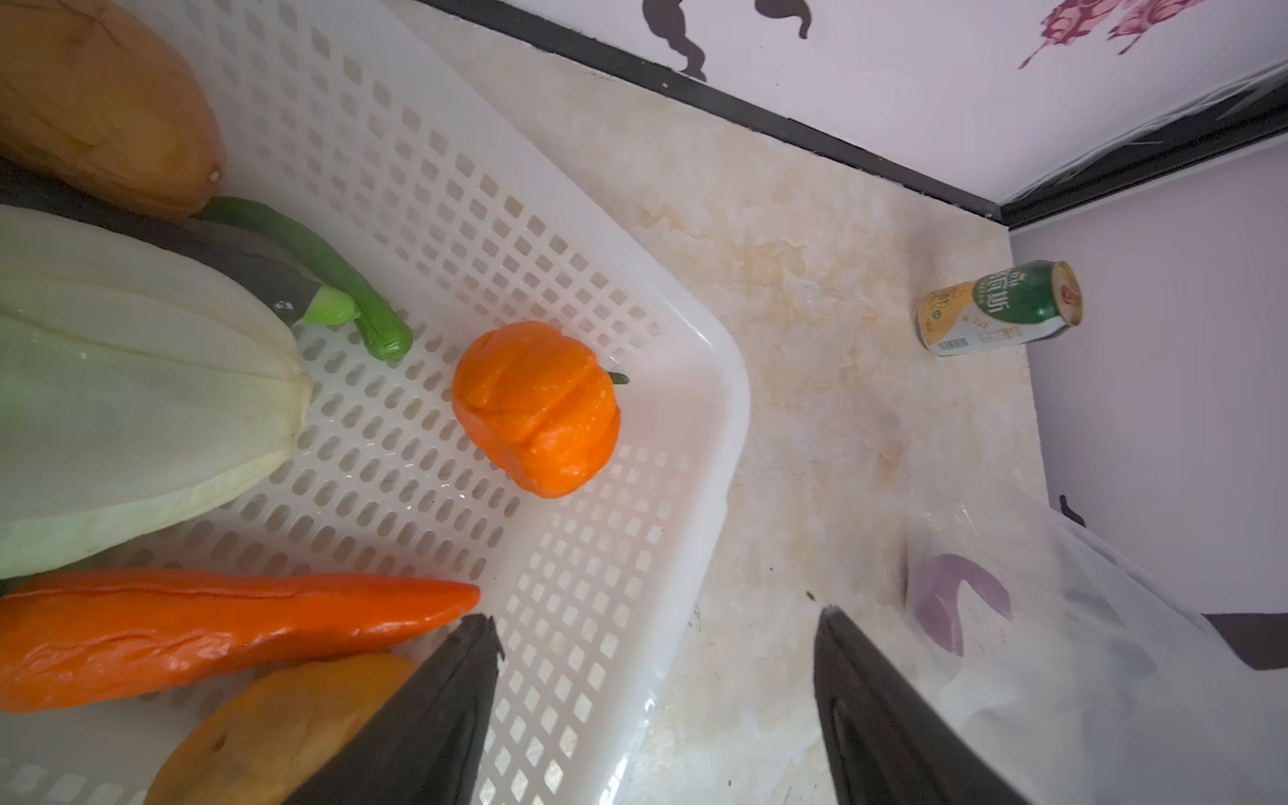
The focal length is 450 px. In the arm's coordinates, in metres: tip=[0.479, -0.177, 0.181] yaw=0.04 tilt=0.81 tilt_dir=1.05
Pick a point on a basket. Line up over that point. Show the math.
Basket: at (729, 431)
Going straight down, the gripper lands at: (492, 543)
Error right in the image ~ 0.077 m
Error up in the image ~ 0.050 m
Image right, in the arm's axes = (cos(yaw), sin(yaw)) = (cos(0.04), sin(0.04)) = (0.999, 0.040)
Image up, in the arm's axes = (-sin(yaw), cos(yaw)) = (-0.040, 0.999)
Move = error right * image right + error up * image up = 0.077 * (0.999, 0.040) + 0.050 * (-0.040, 0.999) = (0.075, 0.053) m
New position = tip + move = (0.479, -0.177) + (0.075, 0.053) = (0.554, -0.124) m
Distance to move = sqrt(0.075**2 + 0.053**2) = 0.092 m
Lined up already (within 0.02 m)? 0.092 >= 0.02, so no
